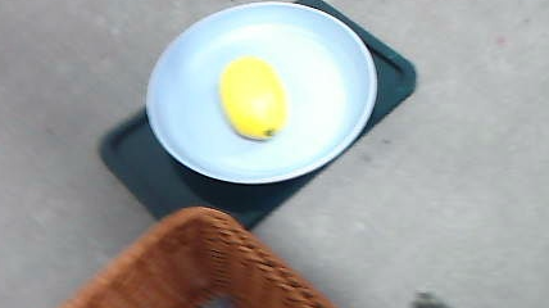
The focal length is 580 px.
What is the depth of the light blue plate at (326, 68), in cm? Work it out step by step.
Real size ≈ 20.3 cm
Opposite edges: (148, 93), (375, 93)
Size in the image = 375 − 148 = 227 px
Depth = focal length × real size / size in the image = 580 × 20.3 / 227 = 51.9 cm
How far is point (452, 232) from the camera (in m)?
0.468
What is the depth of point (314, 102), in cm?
53.7
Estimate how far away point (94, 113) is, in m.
0.559
